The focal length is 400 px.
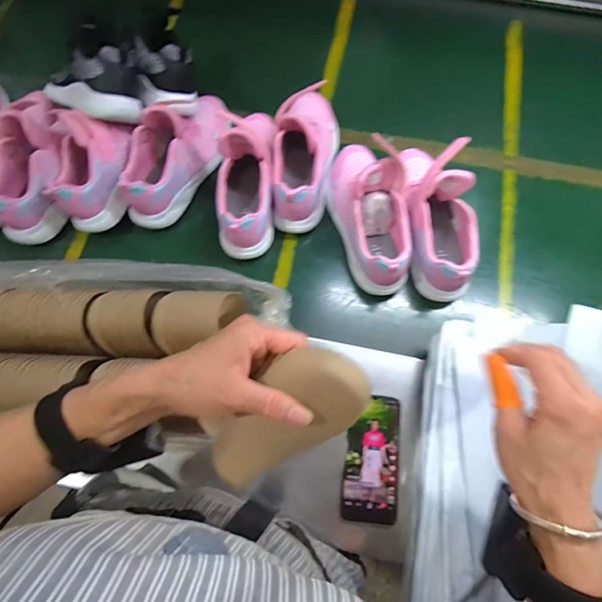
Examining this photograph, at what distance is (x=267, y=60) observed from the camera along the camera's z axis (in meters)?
0.804

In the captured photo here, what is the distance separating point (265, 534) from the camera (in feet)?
1.219

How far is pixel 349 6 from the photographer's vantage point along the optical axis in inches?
31.49

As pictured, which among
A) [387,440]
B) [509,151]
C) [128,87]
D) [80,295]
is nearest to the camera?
[80,295]

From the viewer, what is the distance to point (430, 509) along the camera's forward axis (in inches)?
18.86

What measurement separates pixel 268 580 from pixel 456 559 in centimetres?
31.3

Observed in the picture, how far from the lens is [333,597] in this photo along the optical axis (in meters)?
0.240

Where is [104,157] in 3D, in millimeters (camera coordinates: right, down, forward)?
(-298, -218, 601)

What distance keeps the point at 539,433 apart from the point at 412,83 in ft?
2.862

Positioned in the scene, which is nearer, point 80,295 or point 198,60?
point 80,295

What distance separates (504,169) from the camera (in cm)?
71.3

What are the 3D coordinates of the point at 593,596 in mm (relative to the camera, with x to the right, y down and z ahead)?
(178, 180, 241)

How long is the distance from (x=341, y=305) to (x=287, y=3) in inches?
23.62

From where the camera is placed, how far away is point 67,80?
0.609m

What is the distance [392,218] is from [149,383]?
17.88 inches

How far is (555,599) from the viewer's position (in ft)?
0.800

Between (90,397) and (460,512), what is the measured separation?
16.73 inches

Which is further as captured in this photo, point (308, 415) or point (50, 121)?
point (50, 121)

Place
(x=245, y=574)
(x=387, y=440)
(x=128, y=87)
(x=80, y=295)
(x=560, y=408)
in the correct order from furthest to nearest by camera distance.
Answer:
(x=128, y=87) → (x=387, y=440) → (x=80, y=295) → (x=560, y=408) → (x=245, y=574)

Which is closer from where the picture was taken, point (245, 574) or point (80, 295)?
point (245, 574)

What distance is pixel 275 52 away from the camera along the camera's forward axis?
80.2 centimetres

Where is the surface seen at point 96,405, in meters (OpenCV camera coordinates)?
(-0.148, 0.076, 0.286)

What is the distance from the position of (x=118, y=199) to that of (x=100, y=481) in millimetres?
411
